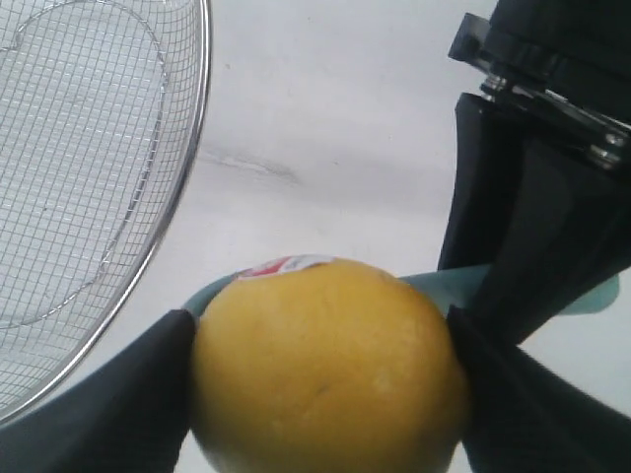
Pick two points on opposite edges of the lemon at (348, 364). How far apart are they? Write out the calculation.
True size ≈ 5.5 cm
Edges: (192, 364), (457, 364)
Size in the image = 457 - 192 = 265 px
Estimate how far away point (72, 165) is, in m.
0.302
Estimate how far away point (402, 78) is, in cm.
31.4
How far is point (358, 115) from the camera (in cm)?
30.9
